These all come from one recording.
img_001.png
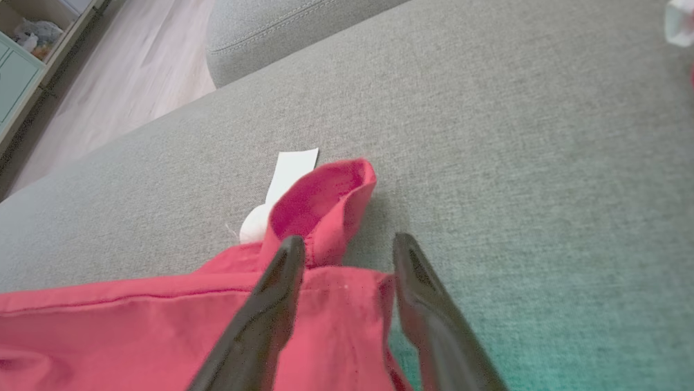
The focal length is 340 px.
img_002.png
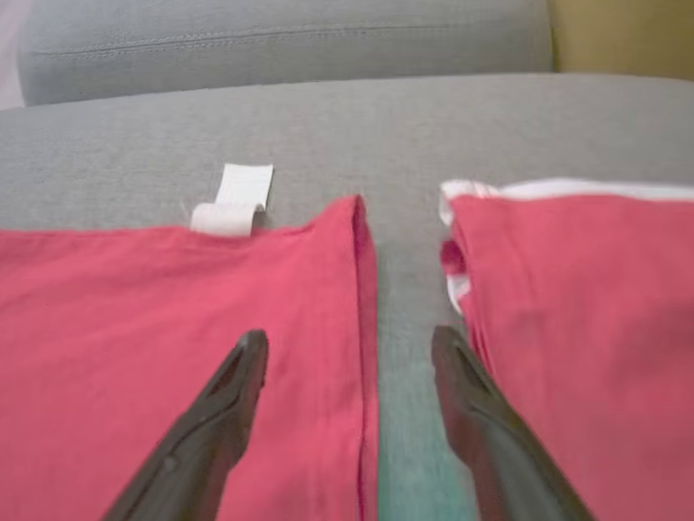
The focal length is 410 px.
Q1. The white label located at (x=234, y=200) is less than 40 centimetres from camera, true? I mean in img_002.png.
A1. yes

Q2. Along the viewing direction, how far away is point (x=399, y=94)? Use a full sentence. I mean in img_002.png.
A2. Looking through the camera, point (x=399, y=94) is about 27 centimetres away.

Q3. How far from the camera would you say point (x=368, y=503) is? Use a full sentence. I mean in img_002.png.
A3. In camera coordinates, point (x=368, y=503) has a depth of 12 centimetres.

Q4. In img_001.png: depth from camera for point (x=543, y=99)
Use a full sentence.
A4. The image puts point (x=543, y=99) at a depth of 14 centimetres.

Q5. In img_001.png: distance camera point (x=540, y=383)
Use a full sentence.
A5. The depth of point (x=540, y=383) is 9 centimetres.

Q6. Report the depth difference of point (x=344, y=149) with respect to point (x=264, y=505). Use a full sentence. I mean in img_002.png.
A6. Behind point (x=264, y=505), at a greater camera distance, sits point (x=344, y=149), by 10 centimetres.

